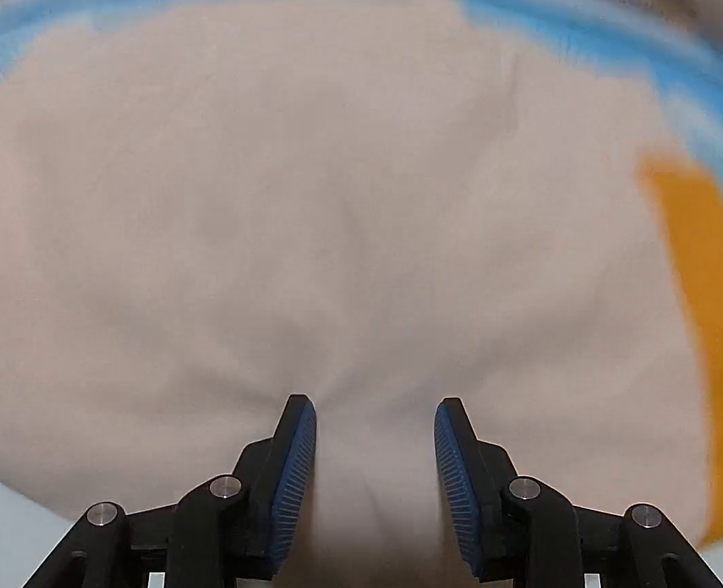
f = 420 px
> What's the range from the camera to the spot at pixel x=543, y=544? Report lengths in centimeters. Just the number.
6
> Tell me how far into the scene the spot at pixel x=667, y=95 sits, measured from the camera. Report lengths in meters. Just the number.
0.41
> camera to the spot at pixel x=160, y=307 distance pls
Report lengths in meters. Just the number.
0.14
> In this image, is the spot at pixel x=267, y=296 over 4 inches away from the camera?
Yep
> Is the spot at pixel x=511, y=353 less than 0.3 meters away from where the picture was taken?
Yep
